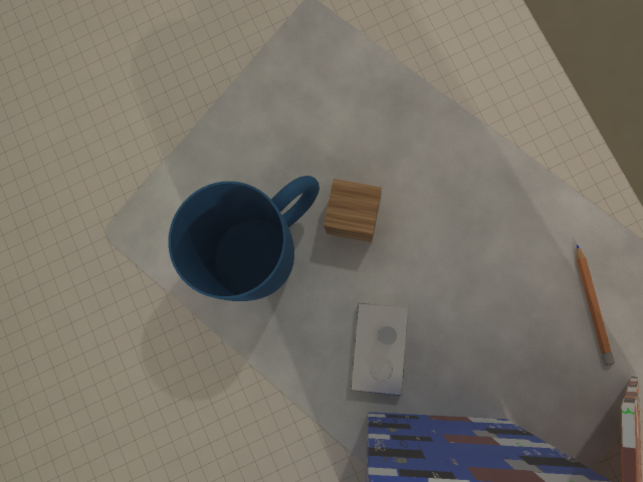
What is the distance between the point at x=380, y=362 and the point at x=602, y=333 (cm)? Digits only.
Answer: 15.4
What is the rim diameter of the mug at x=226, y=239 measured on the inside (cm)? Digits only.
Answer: 6.8
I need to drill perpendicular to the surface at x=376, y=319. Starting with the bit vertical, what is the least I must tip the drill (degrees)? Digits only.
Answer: 0
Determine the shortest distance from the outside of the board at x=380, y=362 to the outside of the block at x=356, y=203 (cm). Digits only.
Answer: 4.6
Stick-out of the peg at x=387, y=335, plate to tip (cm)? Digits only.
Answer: 2.5
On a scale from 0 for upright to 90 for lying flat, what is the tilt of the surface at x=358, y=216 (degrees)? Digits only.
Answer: 90
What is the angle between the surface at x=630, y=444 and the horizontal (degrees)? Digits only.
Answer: 21
